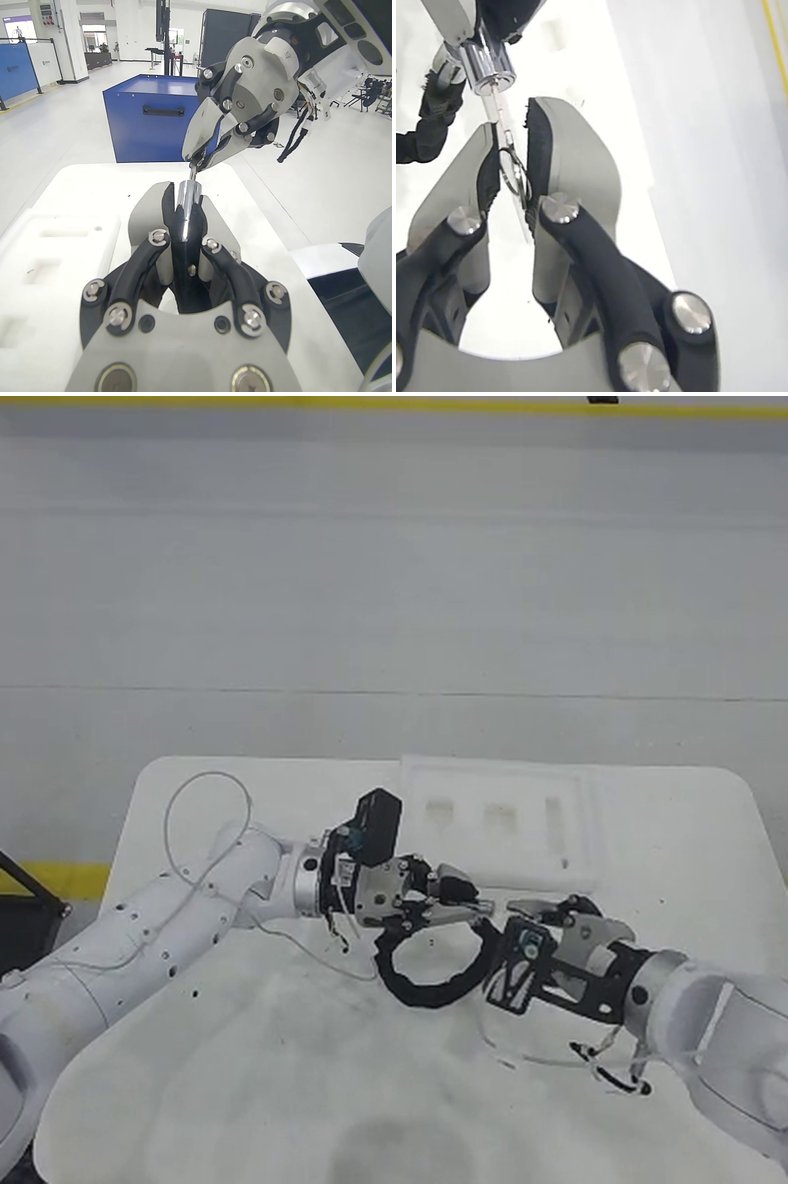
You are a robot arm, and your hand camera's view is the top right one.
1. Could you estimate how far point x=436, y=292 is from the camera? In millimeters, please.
About 73 mm
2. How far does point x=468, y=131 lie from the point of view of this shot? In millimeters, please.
About 372 mm
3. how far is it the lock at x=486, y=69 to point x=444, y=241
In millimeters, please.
About 73 mm
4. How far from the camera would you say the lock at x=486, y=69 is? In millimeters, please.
About 124 mm
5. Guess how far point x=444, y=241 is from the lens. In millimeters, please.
About 80 mm
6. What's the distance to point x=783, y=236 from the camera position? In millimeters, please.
About 2632 mm
